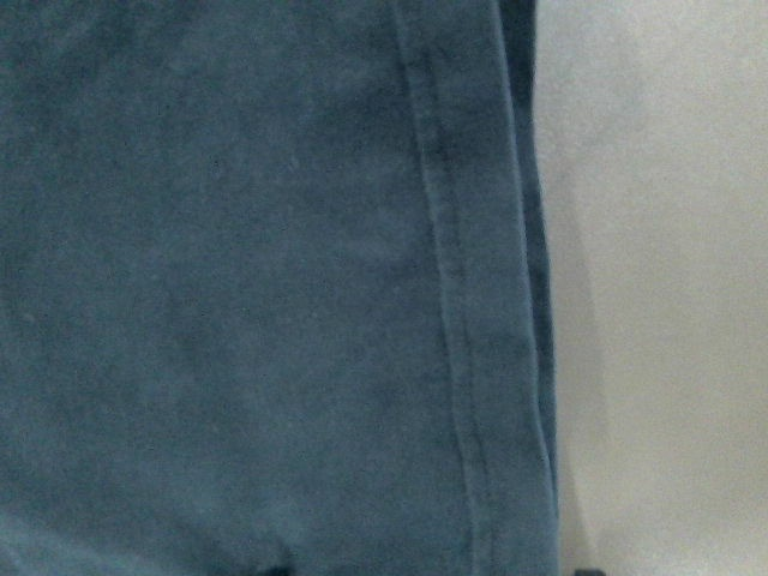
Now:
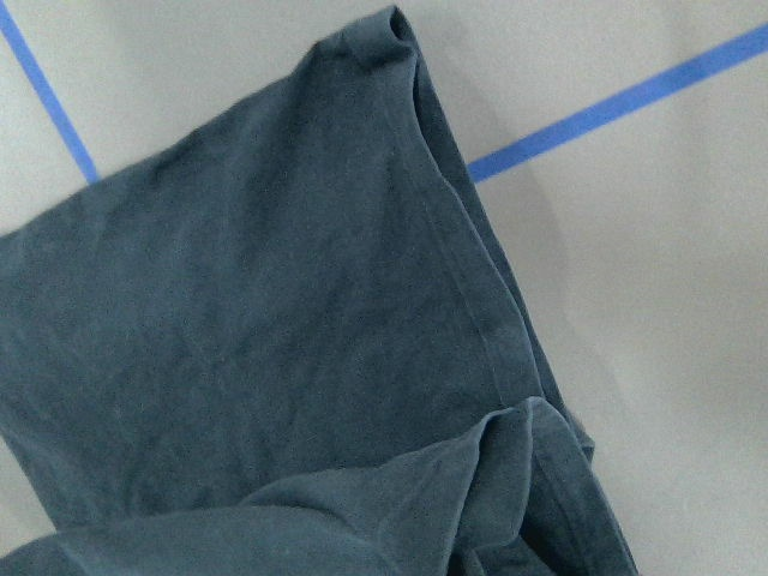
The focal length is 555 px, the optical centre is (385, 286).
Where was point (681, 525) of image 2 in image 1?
[715, 65]
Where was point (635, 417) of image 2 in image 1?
out of view
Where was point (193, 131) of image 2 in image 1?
out of view
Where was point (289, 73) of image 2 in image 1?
out of view
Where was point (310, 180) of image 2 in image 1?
out of view
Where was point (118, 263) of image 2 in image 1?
out of view
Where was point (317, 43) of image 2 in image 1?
out of view
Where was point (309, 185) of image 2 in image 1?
out of view
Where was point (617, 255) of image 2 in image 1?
out of view
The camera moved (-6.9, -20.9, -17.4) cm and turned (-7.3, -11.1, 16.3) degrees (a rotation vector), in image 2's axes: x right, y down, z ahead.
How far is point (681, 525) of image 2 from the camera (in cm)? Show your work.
Same point in image 1: (715, 65)
Lens distortion: small
Corrected for the turn = (715, 65) rotated by (7.3, 11.1, -16.3) degrees = (806, -185)
Shift in y = -185 − 525 = -710 px
Pixels from centre = -185 − 286 = -471 px
Depth = (focal length × move down − pixels from centre × move ahead) ÷ shift = (555 × (-20.9) − (-471) × (-17.4)) ÷ (-710) = (-11599.5 − 8195.4) ÷ (-710) = -19794.9 ÷ (-710) = 27.9 cm
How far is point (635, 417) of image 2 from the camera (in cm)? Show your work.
Same point in image 1: out of view, so can't triangulate
Estimated depth ≈ 26.7 cm
